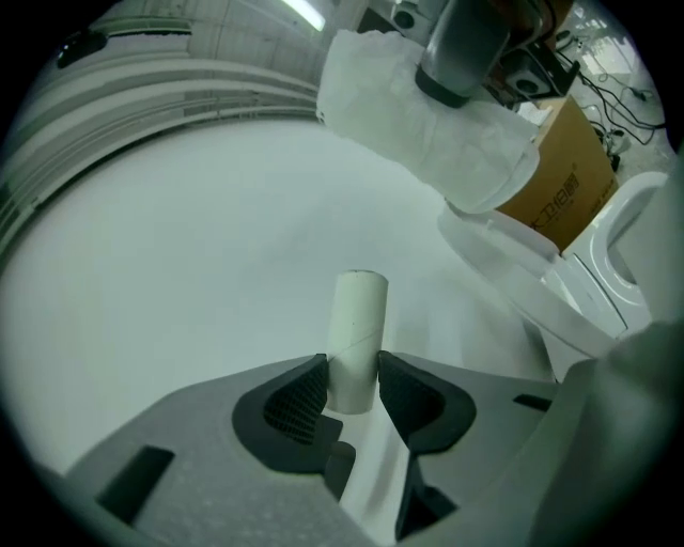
The width of the tube seen at (356, 319) is 3.6 centimeters.
